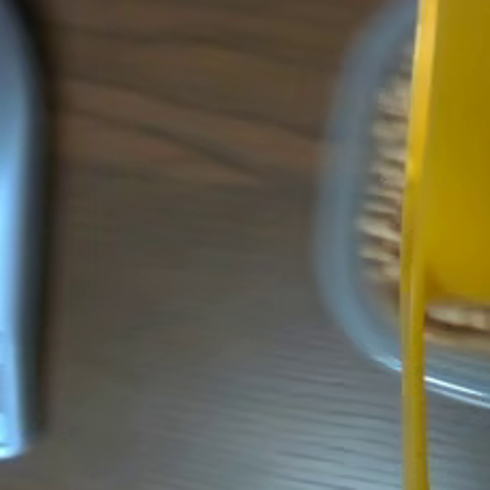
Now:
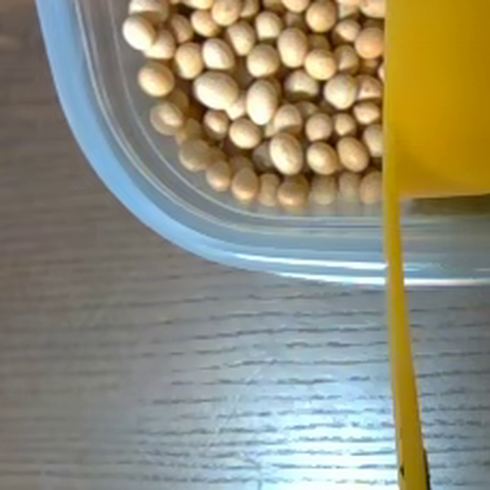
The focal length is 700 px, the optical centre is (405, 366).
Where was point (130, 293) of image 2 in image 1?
[293, 369]
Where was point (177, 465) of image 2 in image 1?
out of view
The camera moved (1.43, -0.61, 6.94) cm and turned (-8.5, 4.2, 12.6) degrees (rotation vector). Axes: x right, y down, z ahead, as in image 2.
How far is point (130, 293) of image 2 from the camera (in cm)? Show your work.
In image 1: (293, 369)
Lens distortion: small
Corrected for the turn = (293, 369) rotated by (8.5, -4.2, -12.6) degrees = (231, 295)
Parallax in x = 231 - 130 = 101 px
Pixels from centre = 231 - 405 = -174 px
Depth = (focal length * move right - pixels from centre * move ahead) / parallax = (700 * 1.43 - (-174) * 6.94) / 101 = (1001 - (-1207.56)) / 101 = 2208.56 / 101 = 21.9 cm
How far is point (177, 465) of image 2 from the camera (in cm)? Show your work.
In image 1: out of view, so can't triangulate
Depth: about 23.4 cm
